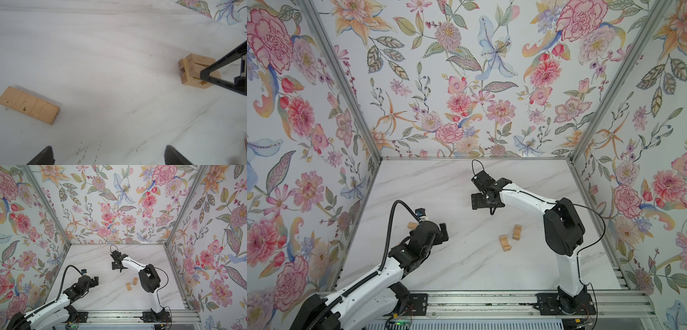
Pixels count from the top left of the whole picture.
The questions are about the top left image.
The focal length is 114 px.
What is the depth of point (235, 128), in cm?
27.4
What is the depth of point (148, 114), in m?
0.22
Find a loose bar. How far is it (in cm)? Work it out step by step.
Position in the image: (28, 105)
Opposite edges: (2, 94), (56, 116)
Size in the image = sqrt((56 - 2)^2 + (116 - 94)^2) = 58 px
Real size ≈ 7.8 cm
Distance = focal length * real size / size in the image = 114 * 7.8 / 58 = 15.3 cm
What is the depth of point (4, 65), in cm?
18.5
